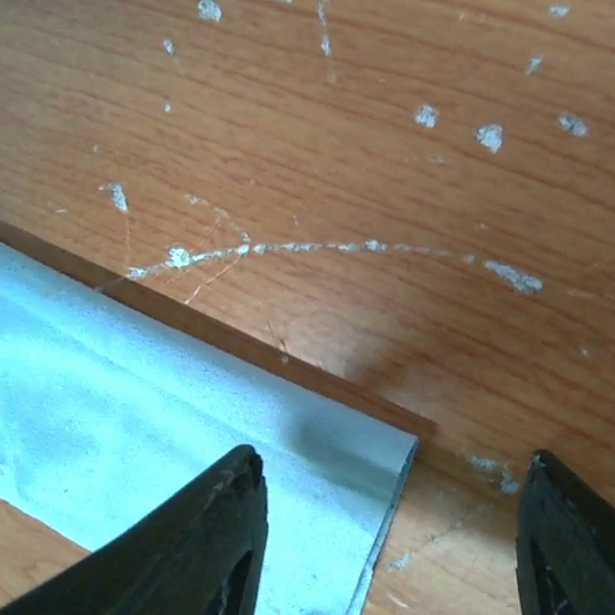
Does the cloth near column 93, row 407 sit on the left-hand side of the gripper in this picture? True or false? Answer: True.
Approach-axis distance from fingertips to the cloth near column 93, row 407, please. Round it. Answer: The cloth near column 93, row 407 is 3 centimetres ahead.
